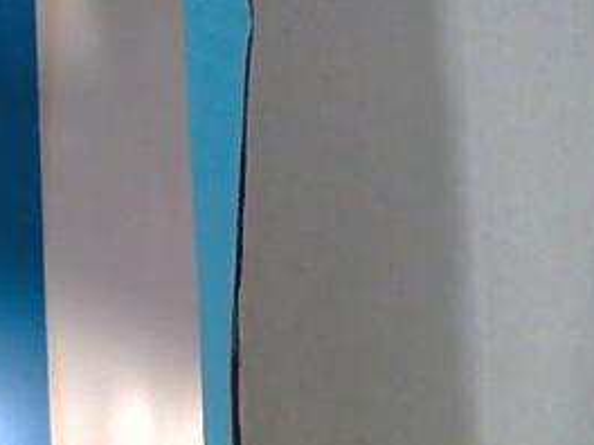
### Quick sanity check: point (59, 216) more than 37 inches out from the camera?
no

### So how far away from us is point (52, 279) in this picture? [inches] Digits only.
17.1

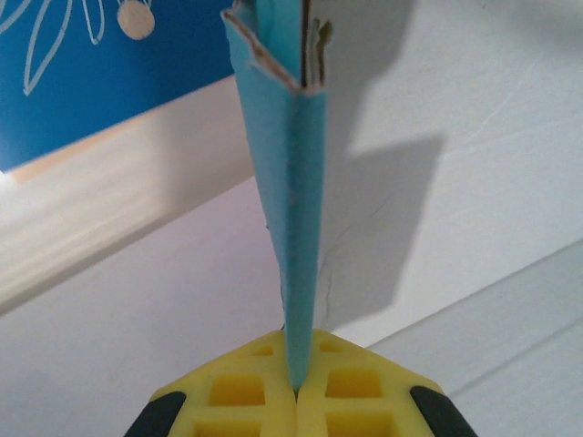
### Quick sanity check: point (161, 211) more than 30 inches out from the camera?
no

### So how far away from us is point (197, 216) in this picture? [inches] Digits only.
17.7

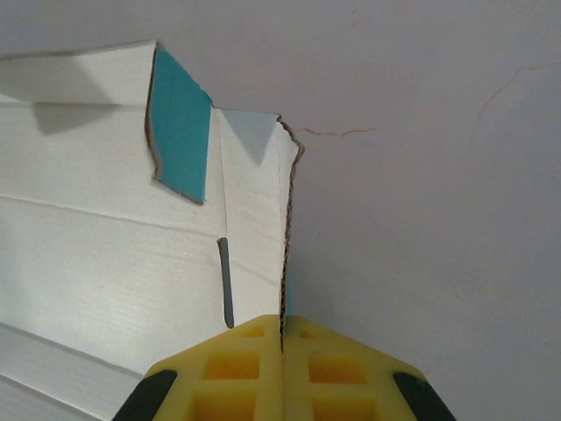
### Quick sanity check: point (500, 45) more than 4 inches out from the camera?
yes

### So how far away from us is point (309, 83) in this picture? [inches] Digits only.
9.8

